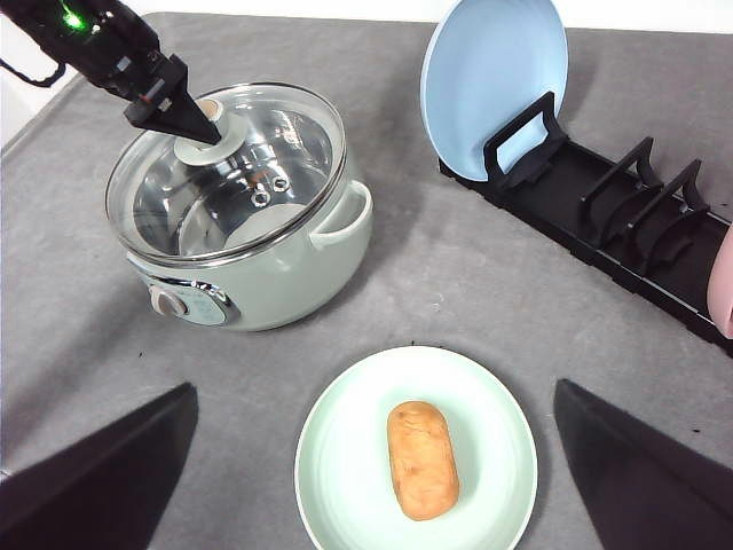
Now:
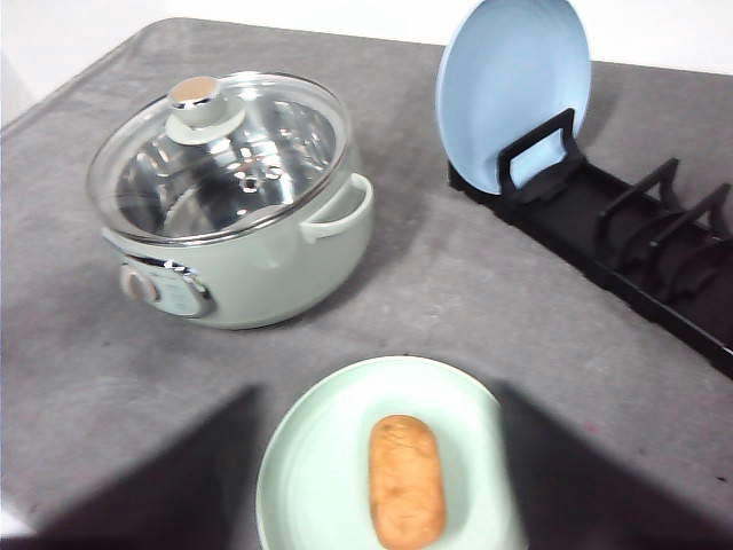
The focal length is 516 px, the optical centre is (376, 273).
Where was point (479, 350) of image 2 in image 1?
[478, 332]
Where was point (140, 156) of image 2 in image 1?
[149, 176]
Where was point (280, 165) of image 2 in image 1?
[283, 173]
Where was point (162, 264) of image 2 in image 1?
[187, 283]
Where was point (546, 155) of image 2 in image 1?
[530, 136]
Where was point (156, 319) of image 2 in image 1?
[183, 327]
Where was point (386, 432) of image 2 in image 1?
[401, 419]
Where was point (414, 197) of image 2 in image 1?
[407, 187]
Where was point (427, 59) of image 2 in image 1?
[409, 39]
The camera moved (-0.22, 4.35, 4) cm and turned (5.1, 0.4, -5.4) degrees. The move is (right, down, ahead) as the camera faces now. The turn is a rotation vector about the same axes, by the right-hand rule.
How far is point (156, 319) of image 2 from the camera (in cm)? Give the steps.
Match in image 1: (183, 327)
Lens distortion: small
Corrected for the turn = (183, 327) rotated by (-5.1, -0.4, 5.4) degrees = (170, 355)
Parallax in y = 355 - 319 = 36 px
Pixels from centre = 355 - 273 = 82 px
Depth = (focal length * move down - pixels from centre * move ahead) / parallax = (516 * 4.35 - 82 * 4) / 36 = (2244.6 - 328) / 36 = 1916.6 / 36 = 53.2 cm
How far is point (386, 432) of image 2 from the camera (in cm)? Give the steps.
Match in image 1: (401, 419)
Lens distortion: small
Corrected for the turn = (401, 419) rotated by (-5.1, -0.4, 5.4) degrees = (382, 472)
Parallax in y = 472 - 432 = 40 px
Pixels from centre = 472 - 273 = 199 px
Depth = (focal length * move down - pixels from centre * move ahead) / parallax = (516 * 4.35 - 199 * 4) / 40 = (2244.6 - 796) / 40 = 1448.6 / 40 = 36.2 cm
